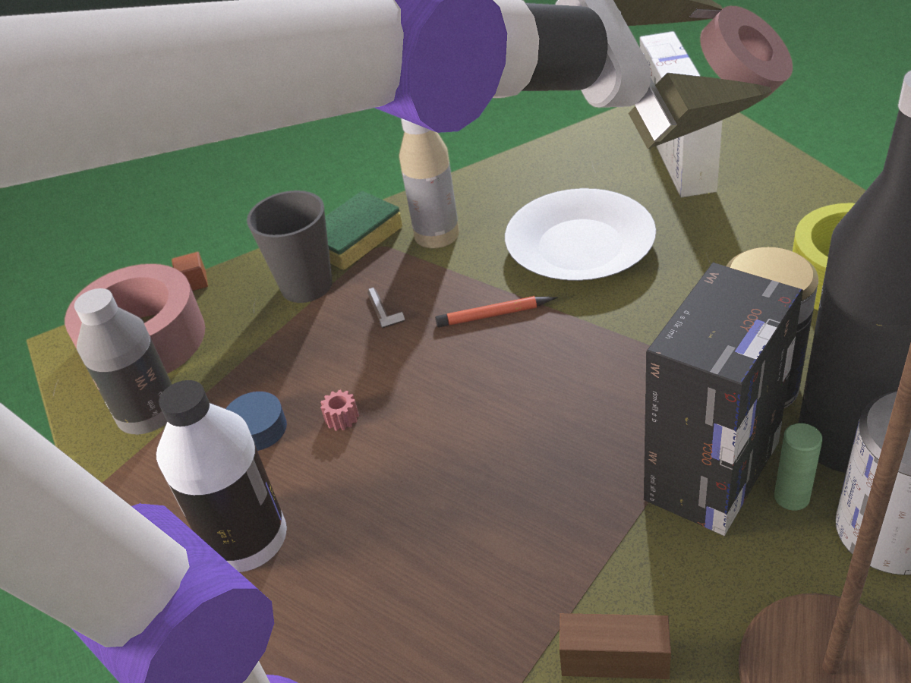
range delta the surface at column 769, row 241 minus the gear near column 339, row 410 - 12.1 cm
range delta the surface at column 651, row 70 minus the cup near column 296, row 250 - 14.2 cm
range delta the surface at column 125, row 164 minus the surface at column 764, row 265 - 232.9 cm
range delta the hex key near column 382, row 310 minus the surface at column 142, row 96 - 55.2 cm
